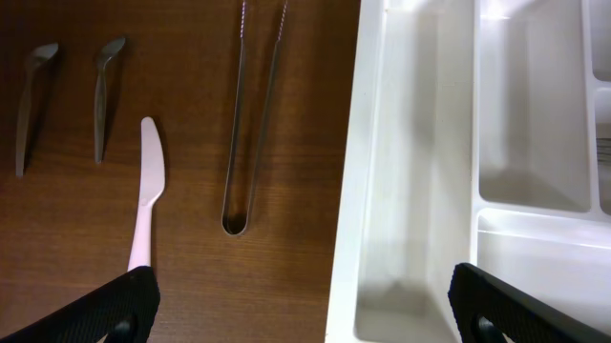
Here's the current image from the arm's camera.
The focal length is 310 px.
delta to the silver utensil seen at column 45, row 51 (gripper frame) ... left by 10.1 inches; up by 1.8 inches; forward by 9.9 inches
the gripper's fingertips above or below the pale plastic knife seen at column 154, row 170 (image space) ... below
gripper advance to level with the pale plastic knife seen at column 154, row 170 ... 7.0 inches
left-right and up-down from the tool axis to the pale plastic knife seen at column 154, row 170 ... left by 5.3 inches; down by 1.9 inches
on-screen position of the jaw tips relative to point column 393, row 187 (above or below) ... below
